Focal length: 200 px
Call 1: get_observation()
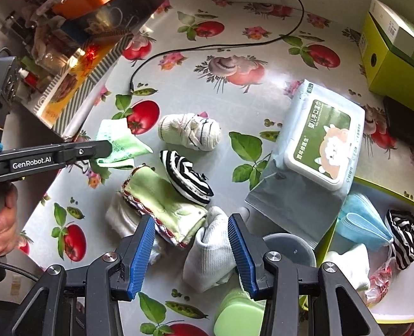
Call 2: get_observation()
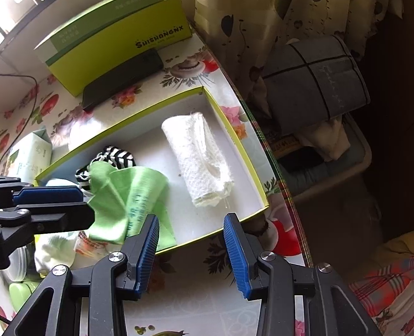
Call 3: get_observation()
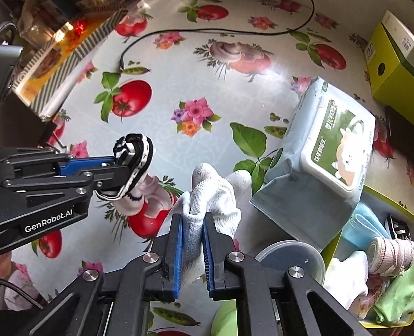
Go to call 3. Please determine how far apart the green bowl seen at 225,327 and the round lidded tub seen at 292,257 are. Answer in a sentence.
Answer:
The real-world distance between the green bowl seen at 225,327 and the round lidded tub seen at 292,257 is approximately 7.9 centimetres.
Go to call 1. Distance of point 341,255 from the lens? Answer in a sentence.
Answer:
Point 341,255 appears at a camera distance of 17.0 centimetres.
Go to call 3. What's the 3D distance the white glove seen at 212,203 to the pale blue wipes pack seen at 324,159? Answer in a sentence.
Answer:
The segment joining the white glove seen at 212,203 and the pale blue wipes pack seen at 324,159 has a length of 10.3 centimetres.
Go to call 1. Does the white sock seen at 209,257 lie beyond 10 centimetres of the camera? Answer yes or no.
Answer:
Yes
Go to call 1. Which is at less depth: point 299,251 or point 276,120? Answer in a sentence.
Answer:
When point 299,251 and point 276,120 are compared by distance to the camera, the closer is point 299,251.
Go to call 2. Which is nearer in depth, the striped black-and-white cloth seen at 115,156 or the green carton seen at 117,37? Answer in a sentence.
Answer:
The striped black-and-white cloth seen at 115,156 and the green carton seen at 117,37 differ in depth, and the closer of them is the striped black-and-white cloth.
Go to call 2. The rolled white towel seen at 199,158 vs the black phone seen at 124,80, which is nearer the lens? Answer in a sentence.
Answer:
For the rolled white towel seen at 199,158 versus the black phone seen at 124,80, closer to the camera is the rolled white towel.
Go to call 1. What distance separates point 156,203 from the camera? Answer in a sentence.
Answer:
From where the picture was taken, point 156,203 is about 22.4 centimetres away.
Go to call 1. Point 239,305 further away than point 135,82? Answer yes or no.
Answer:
No
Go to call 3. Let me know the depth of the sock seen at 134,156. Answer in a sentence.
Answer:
The z-distance from the camera to the sock seen at 134,156 is 16.4 centimetres.
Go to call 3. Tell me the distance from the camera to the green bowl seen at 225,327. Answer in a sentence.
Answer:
Along the camera's viewing axis, the green bowl seen at 225,327 is 12.1 centimetres out.
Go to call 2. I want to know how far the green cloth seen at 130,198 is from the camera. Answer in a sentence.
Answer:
The distance from the camera to the green cloth seen at 130,198 is 17.3 centimetres.
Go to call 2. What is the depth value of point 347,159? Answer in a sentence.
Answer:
The distance between the lens and point 347,159 is 48.3 centimetres.
